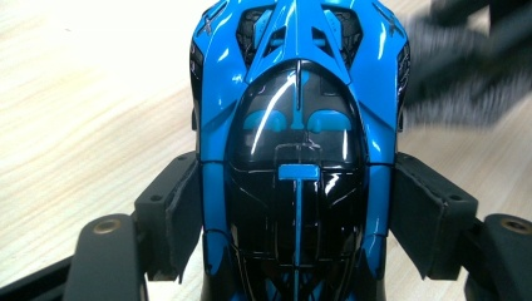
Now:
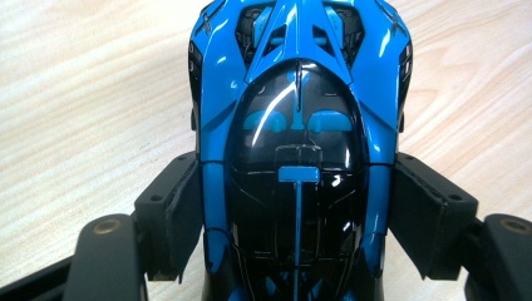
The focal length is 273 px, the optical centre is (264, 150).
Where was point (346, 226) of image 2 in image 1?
moved
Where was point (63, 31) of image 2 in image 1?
out of view
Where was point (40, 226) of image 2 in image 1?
out of view
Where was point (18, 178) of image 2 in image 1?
out of view
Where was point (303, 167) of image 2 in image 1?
moved
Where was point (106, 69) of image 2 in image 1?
out of view
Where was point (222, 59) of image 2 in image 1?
moved
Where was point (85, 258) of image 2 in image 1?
on the gripper
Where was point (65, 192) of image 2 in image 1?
out of view
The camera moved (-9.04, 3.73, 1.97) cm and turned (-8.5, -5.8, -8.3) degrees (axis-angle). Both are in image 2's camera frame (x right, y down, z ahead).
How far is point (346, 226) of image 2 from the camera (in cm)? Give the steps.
Same point in image 1: it moved, so can't triangulate
Depth ≈ 7.3 cm
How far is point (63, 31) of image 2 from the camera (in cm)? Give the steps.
Same point in image 1: out of view, so can't triangulate
Depth ≈ 17.7 cm
